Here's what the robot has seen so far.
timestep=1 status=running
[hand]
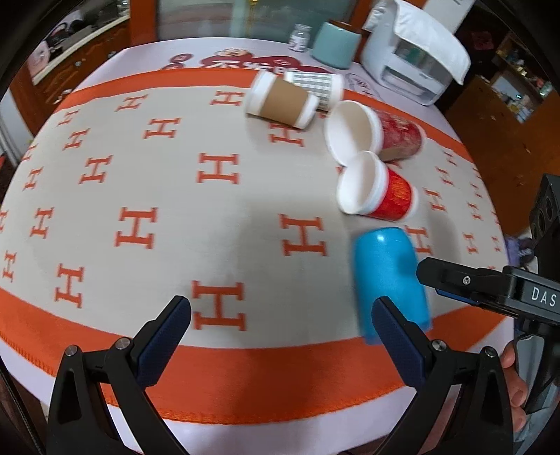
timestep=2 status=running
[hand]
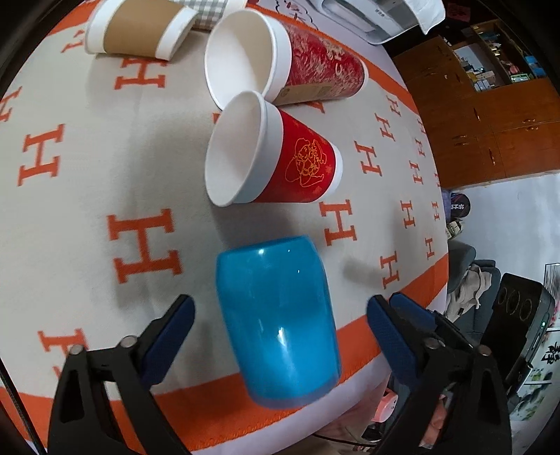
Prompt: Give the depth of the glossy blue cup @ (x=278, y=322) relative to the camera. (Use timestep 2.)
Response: 10.5 centimeters.

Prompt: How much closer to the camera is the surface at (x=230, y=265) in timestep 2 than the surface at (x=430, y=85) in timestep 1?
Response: 28.6 centimeters.

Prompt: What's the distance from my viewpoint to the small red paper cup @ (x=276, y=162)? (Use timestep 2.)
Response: 10.4 centimeters.

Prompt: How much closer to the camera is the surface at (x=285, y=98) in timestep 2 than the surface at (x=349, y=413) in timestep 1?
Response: 2.4 centimeters.

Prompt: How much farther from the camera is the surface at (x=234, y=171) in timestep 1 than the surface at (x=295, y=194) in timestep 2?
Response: 9.9 centimeters.

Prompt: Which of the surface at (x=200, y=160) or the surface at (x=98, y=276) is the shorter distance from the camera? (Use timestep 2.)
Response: The surface at (x=98, y=276).

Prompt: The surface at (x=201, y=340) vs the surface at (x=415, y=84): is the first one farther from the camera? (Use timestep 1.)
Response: No.

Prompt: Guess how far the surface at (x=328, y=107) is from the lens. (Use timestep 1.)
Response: 28.1 centimeters.

